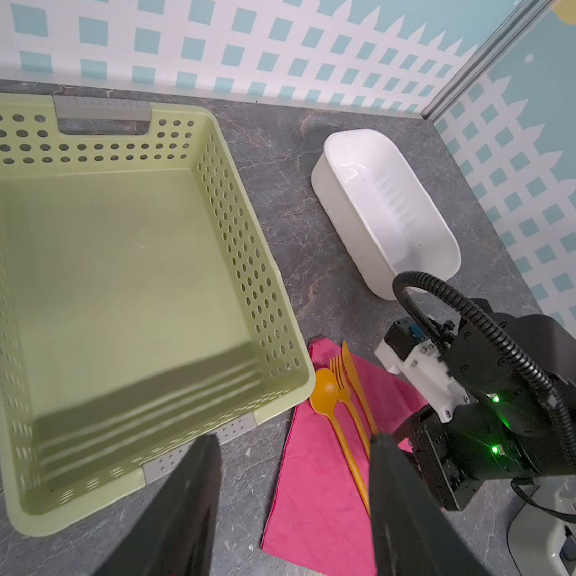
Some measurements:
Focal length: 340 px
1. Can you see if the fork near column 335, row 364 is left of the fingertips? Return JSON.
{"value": false}
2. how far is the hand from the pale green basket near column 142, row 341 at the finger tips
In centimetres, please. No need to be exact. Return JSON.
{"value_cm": 27}
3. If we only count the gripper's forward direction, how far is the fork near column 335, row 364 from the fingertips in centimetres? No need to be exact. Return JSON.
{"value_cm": 24}
